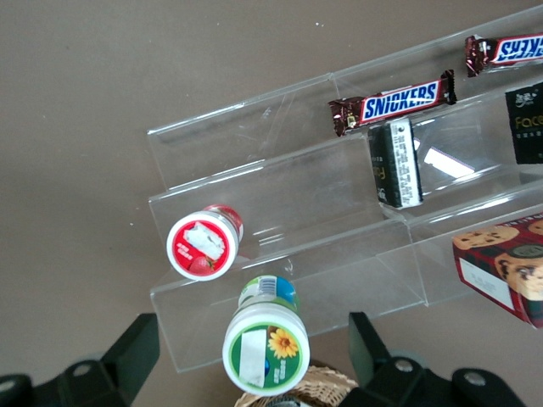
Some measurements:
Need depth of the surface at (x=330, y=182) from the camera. ~0.414 m
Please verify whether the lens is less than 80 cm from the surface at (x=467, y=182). Yes
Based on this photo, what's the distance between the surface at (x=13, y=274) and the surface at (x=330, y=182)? ~0.439 m
